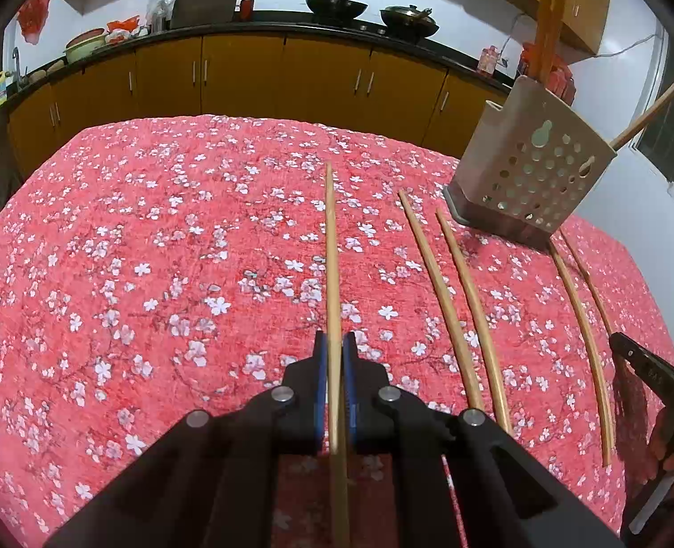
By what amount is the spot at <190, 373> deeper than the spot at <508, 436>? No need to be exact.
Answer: 2 inches
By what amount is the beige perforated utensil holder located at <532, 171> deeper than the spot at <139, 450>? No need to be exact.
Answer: 4 inches
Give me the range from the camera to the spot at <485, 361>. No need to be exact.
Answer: 5 inches
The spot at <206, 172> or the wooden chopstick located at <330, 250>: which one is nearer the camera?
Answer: the wooden chopstick located at <330, 250>
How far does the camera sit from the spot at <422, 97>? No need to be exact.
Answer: 42 inches
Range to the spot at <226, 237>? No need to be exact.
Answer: 6 inches
